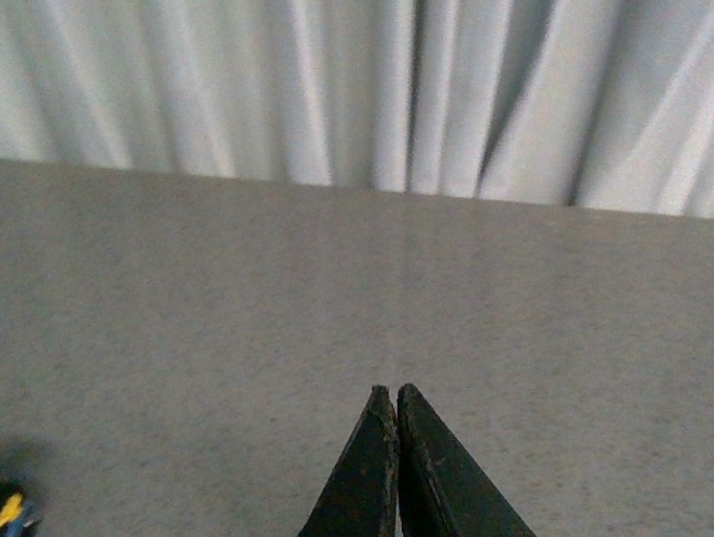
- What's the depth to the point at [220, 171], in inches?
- 26.9 inches.
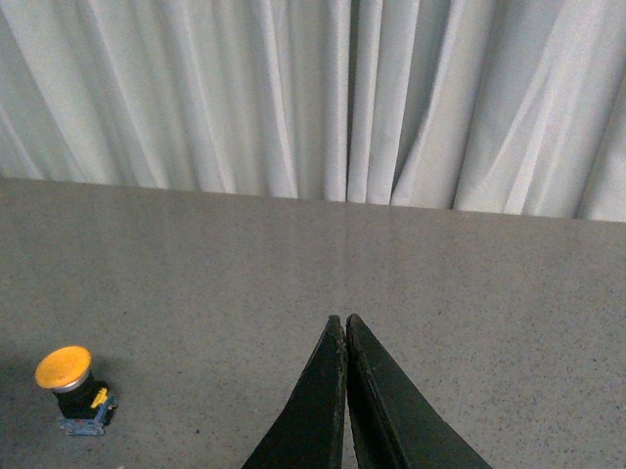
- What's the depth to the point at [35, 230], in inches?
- 24.8 inches.
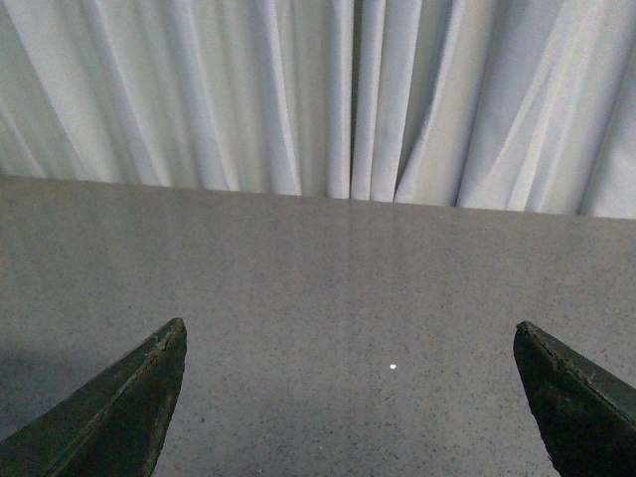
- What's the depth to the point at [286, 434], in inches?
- 12.8 inches.
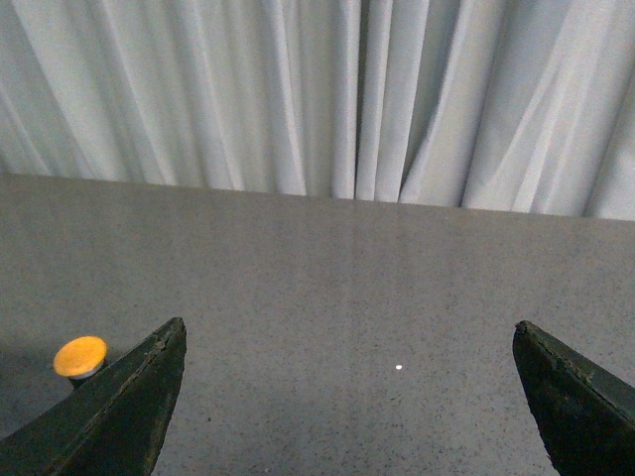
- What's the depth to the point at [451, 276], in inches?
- 19.7 inches.
